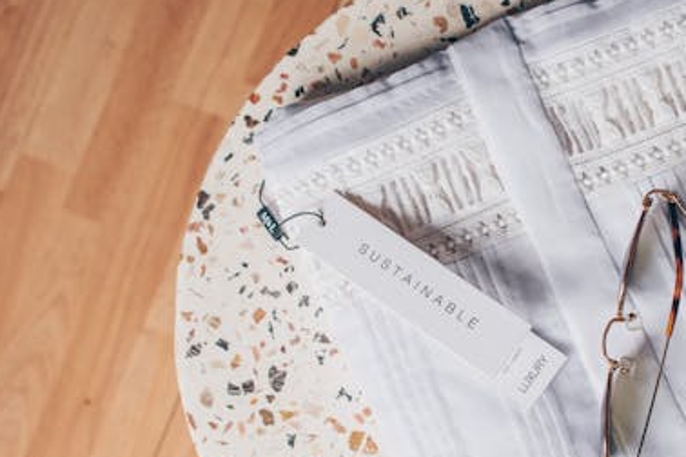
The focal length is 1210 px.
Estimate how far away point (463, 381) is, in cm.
53.4
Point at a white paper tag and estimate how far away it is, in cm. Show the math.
Pixel: (431, 296)
Edge pixels: (300, 220), (550, 379)
Span in pixels = √((550 - 300)² + (379 - 220)²) = 296 px
Actual span ≈ 13.1 cm
Depth = focal length · actual span / span in pixels = 1210 · 13.1 / 296 = 53.6 cm
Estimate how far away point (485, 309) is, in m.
0.529
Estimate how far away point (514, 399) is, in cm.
53.1
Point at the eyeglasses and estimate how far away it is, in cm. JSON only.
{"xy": [670, 327], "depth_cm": 52.9}
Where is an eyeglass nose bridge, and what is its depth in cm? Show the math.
Pixel: (605, 338)
Edge pixels: (608, 367), (621, 312)
Span in pixels = √((621 - 608)² + (367 - 312)²) = 57 px
Actual span ≈ 2.4 cm
Depth = focal length · actual span / span in pixels = 1210 · 2.4 / 57 = 50.9 cm
